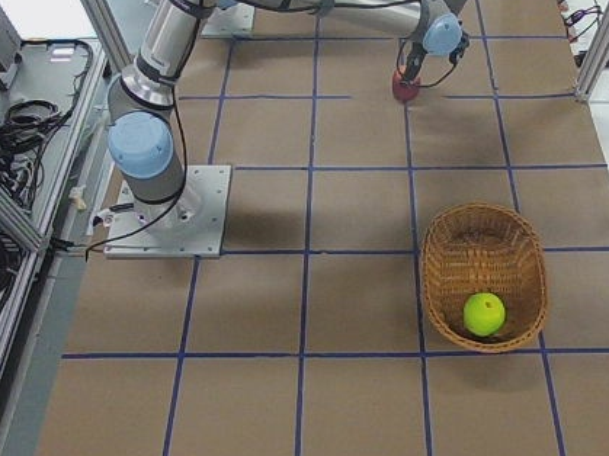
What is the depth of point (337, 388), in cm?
102.8
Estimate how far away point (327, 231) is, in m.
1.208
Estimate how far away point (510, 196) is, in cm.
125.2
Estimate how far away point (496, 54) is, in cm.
150.3
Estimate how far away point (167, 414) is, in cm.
100.5
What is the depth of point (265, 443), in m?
0.977
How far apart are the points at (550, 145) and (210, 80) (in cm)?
90.9
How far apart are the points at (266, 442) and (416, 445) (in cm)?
27.3
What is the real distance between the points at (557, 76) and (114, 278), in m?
1.233
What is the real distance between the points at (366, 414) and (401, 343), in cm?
16.0
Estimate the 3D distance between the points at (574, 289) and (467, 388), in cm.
32.5
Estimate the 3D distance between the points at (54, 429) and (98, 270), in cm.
33.8
